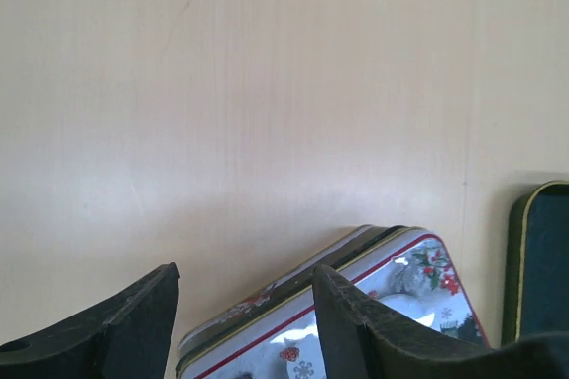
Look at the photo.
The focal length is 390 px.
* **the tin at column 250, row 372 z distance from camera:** 19.7 cm
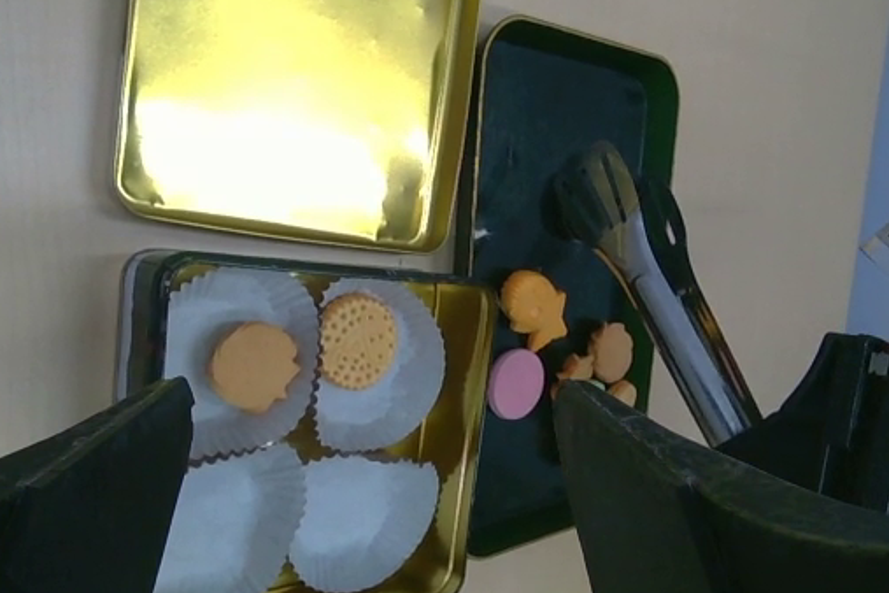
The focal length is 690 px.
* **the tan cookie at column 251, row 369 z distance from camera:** 30.9 cm
